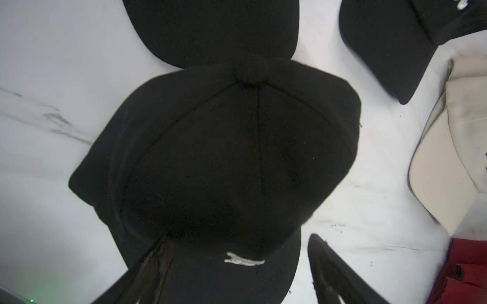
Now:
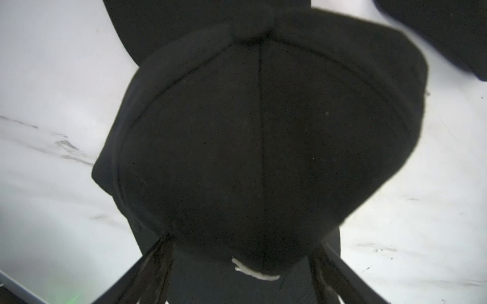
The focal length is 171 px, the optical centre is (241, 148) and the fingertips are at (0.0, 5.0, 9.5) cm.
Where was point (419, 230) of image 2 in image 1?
[360, 209]
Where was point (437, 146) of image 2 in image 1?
[373, 147]
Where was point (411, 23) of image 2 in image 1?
[361, 53]
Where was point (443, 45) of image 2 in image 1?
[380, 75]
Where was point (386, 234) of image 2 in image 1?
[339, 213]
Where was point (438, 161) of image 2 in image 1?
[373, 159]
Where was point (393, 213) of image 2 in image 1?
[344, 197]
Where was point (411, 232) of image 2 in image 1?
[355, 211]
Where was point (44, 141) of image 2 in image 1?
[30, 112]
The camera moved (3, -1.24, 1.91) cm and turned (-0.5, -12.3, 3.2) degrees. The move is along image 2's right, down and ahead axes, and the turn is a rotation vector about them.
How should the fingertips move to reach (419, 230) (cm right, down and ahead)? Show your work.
Same point in image 1: (360, 209)
Lens distortion: small
Without the rotation = (360, 209) rotated by (0.5, 12.3, -3.2) degrees = (429, 211)
Parallax in y = 211 - 230 = -19 px
Pixels from centre = 211 - 148 = 63 px
Depth = (focal length * move down - pixels from centre * move ahead) / parallax = (171 * (-1.24) - 63 * 1.91) / (-19) = (-212.04 - 120.33) / (-19) = -332.37 / (-19) = 17.5 cm
Right of the camera ~ 18.3 cm
Down from the camera ~ 7.9 cm
Offset = (right, down, depth) - fingertips = (18.3, 7.9, 17.5) - (0.0, 5.0, 9.5) = (18.3, 2.9, 8.0) cm
Is that point where the fingertips would close? no
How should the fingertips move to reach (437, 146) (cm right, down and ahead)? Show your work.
Same point in image 1: (373, 147)
Lens distortion: small
Without the rotation = (373, 147) rotated by (0.5, 12.3, -3.2) degrees = (444, 135)
Parallax in y = 135 - 146 = -11 px
Pixels from centre = 135 - 148 = -13 px
Depth = (focal length * move down - pixels from centre * move ahead) / parallax = (171 * (-1.24) - (-13) * 1.91) / (-11) = (-212.04 - (-24.83)) / (-11) = -187.21 / (-11) = 17.0 cm
Right of the camera = (x - centre x) * depth / focal length = (437 - 241) * 17.0 / 171 = 19.5 cm
Down from the camera = (y - centre y) * depth / focal length = (146 - 148) * 17.0 / 171 = -0.2 cm
Offset = (right, down, depth) - fingertips = (19.5, -0.2, 17.0) - (0.0, 5.0, 9.5) = (19.5, -5.2, 7.5) cm
Is that point where the fingertips would close? no
